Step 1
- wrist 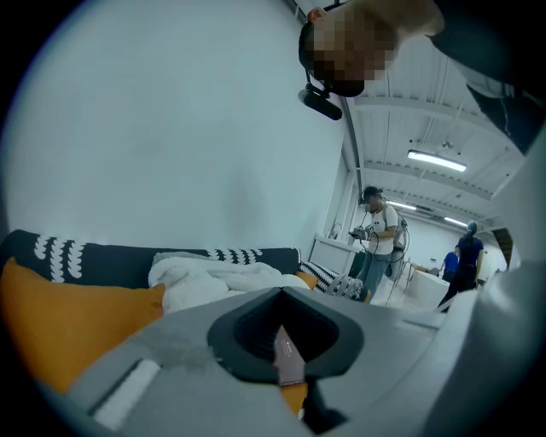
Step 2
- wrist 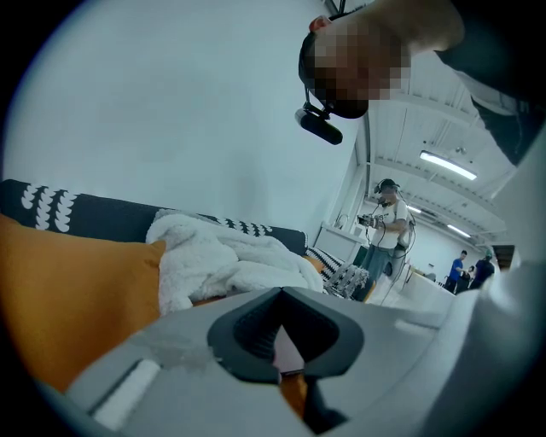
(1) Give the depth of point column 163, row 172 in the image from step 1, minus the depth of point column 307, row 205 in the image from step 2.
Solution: -662 mm
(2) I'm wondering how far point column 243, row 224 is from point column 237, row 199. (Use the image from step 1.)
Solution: 127 mm
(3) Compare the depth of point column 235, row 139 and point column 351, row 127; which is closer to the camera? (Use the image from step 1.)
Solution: Point column 235, row 139
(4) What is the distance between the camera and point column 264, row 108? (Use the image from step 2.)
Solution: 409 mm
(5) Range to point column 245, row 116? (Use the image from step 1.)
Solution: 449 mm
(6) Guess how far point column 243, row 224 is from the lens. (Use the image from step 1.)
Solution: 597 mm
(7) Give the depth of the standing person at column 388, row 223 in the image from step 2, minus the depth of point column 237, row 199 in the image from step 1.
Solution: 498 mm
